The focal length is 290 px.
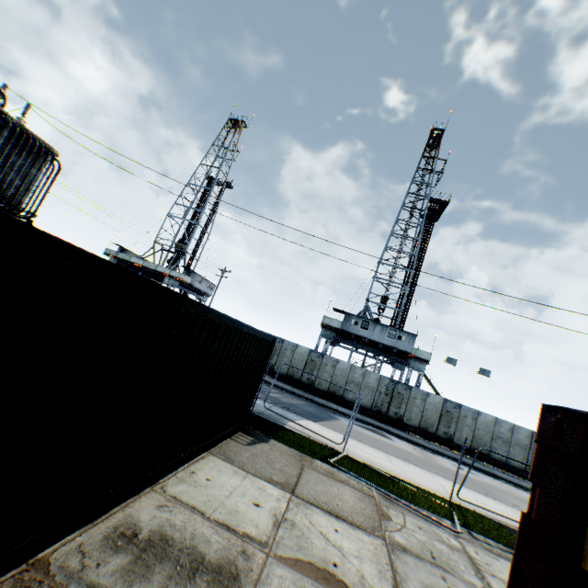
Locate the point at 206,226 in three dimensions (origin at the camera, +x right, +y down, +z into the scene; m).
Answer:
(-14.54, -11.19, 48.72)

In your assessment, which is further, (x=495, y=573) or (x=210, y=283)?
(x=210, y=283)

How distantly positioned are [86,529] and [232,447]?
4226mm

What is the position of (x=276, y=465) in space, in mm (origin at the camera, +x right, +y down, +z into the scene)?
(-452, 4319, 7410)

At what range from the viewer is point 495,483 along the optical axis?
54.5 feet

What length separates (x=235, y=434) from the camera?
8539 millimetres

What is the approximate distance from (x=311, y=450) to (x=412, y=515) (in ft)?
10.9

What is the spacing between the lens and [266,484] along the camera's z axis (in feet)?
20.5

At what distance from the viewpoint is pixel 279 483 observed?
21.3 ft

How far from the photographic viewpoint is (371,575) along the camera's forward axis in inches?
181

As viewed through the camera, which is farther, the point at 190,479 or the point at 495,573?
the point at 495,573

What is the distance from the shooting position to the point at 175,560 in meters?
3.54

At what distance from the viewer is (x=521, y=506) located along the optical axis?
1351 cm

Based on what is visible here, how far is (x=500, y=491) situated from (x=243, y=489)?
1596cm

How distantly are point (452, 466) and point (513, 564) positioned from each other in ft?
64.7

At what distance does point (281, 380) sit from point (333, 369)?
444 cm

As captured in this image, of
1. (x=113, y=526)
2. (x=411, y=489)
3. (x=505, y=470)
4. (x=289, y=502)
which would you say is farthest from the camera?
(x=505, y=470)

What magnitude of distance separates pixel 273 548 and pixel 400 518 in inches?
164

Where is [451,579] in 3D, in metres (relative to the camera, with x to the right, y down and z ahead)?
(2.85, 5.15, 5.31)

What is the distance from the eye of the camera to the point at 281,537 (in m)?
4.70

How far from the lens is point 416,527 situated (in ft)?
22.5

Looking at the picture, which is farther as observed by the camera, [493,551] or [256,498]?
[493,551]

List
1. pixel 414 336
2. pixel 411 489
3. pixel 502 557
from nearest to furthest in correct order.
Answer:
pixel 502 557 → pixel 411 489 → pixel 414 336
